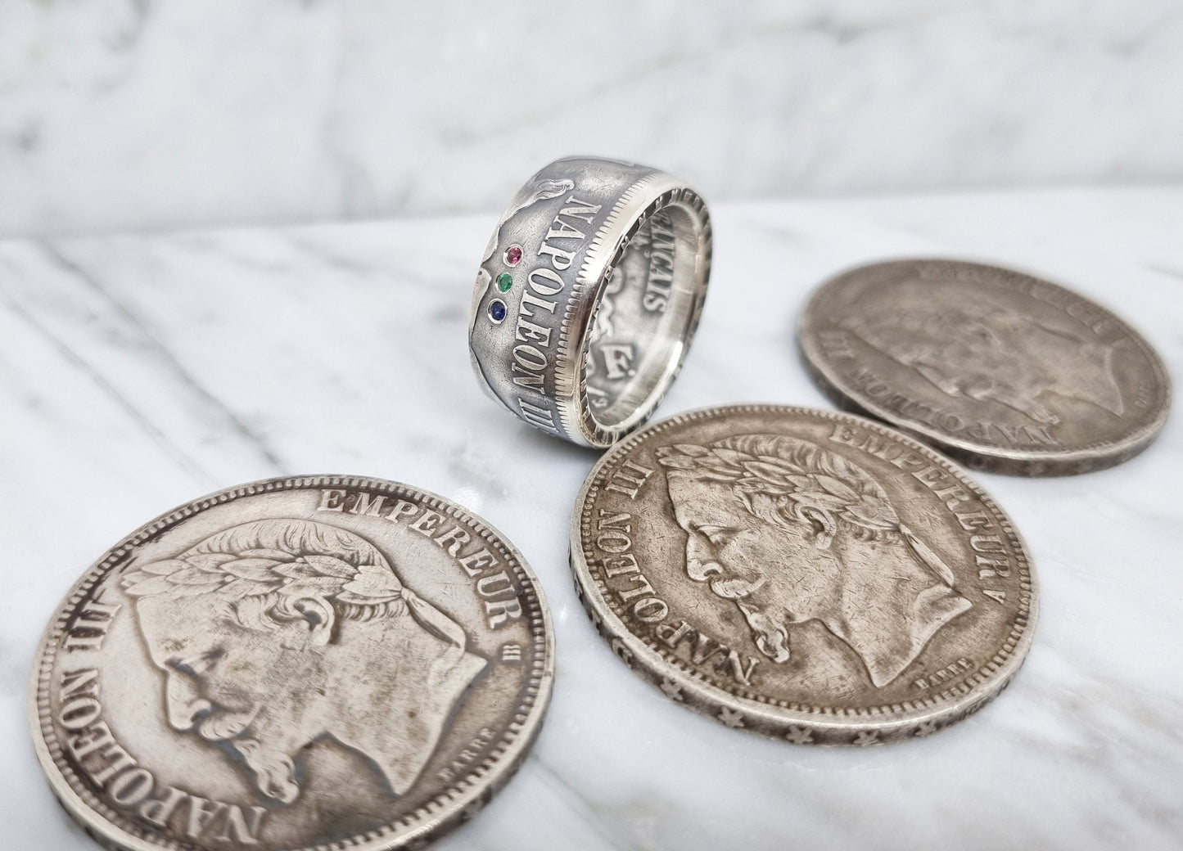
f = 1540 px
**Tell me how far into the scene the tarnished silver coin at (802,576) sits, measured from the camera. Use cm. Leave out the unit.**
12.0

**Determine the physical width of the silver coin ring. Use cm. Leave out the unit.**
2.2

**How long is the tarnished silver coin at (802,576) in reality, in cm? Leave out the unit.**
3.7

